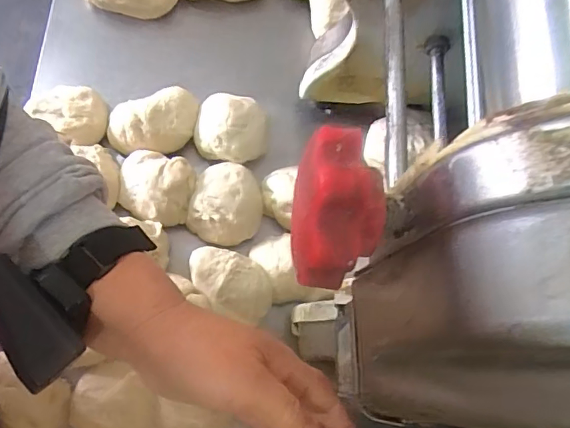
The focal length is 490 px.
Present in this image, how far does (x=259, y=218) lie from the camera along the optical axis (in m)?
0.44

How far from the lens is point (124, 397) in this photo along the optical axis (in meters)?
0.36

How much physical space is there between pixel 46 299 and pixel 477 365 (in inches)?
7.93

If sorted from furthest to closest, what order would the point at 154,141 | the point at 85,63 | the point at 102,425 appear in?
the point at 85,63, the point at 154,141, the point at 102,425

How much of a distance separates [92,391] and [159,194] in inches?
6.86

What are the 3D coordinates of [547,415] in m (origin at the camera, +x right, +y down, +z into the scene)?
(0.071, 0.056, 0.148)

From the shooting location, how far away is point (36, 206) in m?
0.26

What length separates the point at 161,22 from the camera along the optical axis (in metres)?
0.52

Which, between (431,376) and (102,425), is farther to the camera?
(102,425)

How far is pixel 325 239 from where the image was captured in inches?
5.01

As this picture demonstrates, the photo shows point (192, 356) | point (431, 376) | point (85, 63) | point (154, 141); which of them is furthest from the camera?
point (85, 63)

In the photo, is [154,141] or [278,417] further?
[154,141]

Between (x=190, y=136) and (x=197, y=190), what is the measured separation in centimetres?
6.1

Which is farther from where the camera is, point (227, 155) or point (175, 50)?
point (175, 50)

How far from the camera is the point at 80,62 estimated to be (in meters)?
0.48

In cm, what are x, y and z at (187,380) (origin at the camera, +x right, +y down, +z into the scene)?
(-5.2, 8.6, 24.6)

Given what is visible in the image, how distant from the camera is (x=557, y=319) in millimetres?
105

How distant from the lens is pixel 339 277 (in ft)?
0.46

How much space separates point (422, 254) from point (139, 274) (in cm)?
17.2

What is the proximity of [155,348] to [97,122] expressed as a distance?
10.68 inches

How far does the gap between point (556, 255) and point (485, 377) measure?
60 millimetres

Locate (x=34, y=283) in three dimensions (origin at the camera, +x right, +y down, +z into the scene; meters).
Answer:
(-0.135, 0.037, 0.242)

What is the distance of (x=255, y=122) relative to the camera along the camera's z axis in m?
0.45
